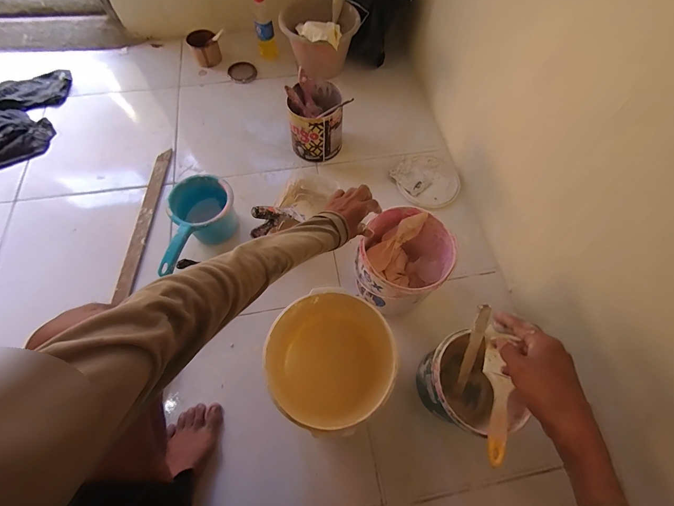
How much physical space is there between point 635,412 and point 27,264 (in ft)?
4.635

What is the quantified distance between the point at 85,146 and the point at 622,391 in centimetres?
150.4

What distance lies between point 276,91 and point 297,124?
1.025 ft

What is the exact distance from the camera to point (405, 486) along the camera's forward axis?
0.634m

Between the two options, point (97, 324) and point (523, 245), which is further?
point (523, 245)

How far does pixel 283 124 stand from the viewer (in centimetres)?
96.1

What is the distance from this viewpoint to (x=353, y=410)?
0.559 meters

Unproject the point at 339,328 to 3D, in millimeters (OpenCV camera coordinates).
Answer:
(5, 161, 657)

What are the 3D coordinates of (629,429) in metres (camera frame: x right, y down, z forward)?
(0.591, 0.353, 0.621)

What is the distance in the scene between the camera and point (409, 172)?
0.879 meters

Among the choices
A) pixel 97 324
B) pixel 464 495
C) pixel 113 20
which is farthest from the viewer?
pixel 113 20

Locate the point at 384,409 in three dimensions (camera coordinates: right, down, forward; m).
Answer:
(0.115, 0.372, 0.736)

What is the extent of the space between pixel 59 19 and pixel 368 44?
1112 mm

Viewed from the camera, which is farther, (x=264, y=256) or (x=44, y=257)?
(x=44, y=257)

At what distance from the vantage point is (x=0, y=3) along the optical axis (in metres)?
1.050

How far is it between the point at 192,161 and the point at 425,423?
2.999 feet

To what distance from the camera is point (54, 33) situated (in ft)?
3.567

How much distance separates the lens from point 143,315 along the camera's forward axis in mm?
257

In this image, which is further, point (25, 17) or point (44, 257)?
point (25, 17)

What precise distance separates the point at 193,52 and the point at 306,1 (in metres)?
0.434

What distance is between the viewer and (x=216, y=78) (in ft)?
3.452

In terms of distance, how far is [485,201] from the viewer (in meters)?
0.831

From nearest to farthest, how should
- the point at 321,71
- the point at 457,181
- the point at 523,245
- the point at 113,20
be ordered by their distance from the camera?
the point at 523,245 → the point at 457,181 → the point at 321,71 → the point at 113,20
